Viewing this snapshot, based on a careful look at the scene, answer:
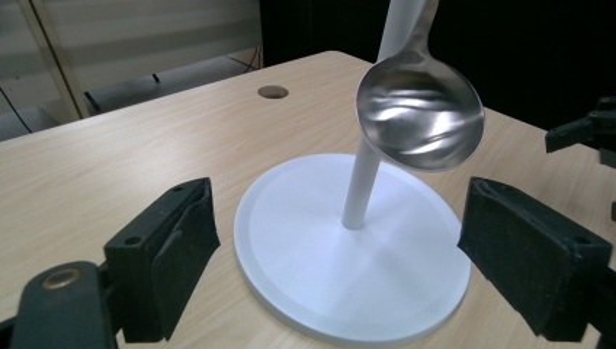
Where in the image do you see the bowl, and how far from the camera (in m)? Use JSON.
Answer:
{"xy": [420, 109], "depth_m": 0.158}

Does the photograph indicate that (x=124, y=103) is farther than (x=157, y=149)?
Yes

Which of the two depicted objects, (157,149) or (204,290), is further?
(157,149)

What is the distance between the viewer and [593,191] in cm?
37.3

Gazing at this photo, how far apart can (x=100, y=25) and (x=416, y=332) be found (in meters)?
1.501

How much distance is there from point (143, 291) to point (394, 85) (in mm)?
142

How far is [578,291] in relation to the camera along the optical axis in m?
0.062

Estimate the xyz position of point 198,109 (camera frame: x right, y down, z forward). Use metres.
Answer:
(-0.154, -0.091, 0.440)

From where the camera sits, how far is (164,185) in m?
0.322

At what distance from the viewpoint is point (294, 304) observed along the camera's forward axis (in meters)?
0.225

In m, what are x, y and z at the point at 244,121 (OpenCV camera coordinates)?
(-0.086, -0.072, 0.428)

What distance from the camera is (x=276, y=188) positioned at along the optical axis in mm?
316

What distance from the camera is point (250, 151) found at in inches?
14.83

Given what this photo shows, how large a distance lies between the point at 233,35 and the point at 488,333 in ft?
6.025

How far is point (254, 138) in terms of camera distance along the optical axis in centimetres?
39.8

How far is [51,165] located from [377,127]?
35.0cm

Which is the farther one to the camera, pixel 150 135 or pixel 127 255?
pixel 150 135

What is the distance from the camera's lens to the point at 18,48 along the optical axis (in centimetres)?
106.0
